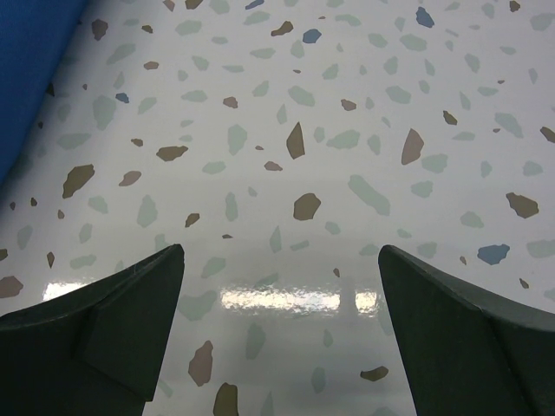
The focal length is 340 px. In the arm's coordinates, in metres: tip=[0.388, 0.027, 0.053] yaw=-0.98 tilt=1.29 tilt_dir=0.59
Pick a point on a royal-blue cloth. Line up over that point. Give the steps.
Royal-blue cloth: at (37, 28)
Spot straight below the gripper: (282, 276)
Gap right in the image ≈ -0.139 m
Gap up in the image ≈ 0.132 m
Image right, in the arm's axes = (cos(yaw), sin(yaw)) = (cos(-0.98), sin(-0.98)) = (0.557, -0.830)
Image up, in the arm's axes = (-sin(yaw), cos(yaw)) = (0.830, 0.557)
Move = gap right * image right + gap up * image up = -0.139 * (0.557, -0.830) + 0.132 * (0.830, 0.557) = (0.032, 0.189) m
Target = tip + move = (0.388, 0.027) + (0.032, 0.189) = (0.420, 0.216) m
Length of the move = sqrt(0.032^2 + 0.189^2) = 0.192 m
Lined up before the move (within 0.02 m)? 0.192 >= 0.02, so no
